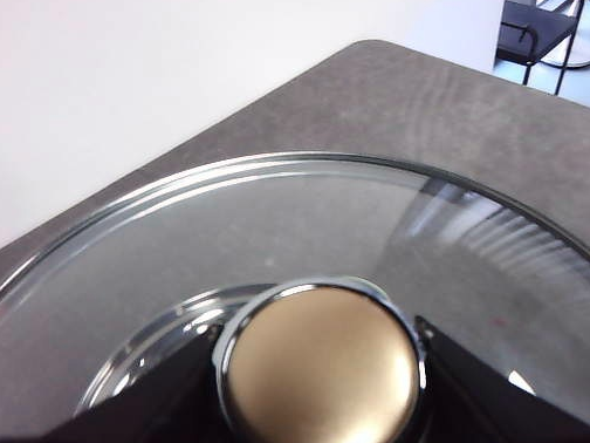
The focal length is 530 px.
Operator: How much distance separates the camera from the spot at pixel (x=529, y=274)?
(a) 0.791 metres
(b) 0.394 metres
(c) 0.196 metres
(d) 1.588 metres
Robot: (c)
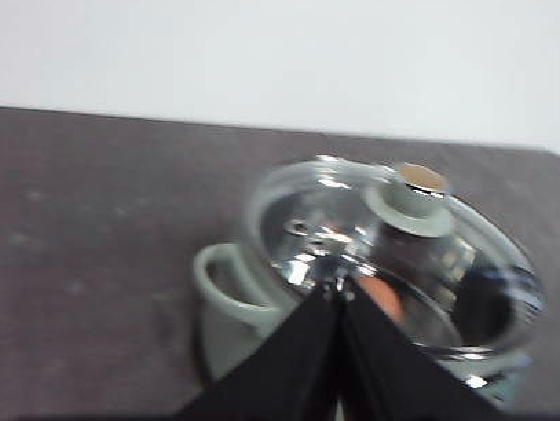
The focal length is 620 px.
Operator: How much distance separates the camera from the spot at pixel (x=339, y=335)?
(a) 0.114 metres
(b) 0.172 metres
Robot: (a)
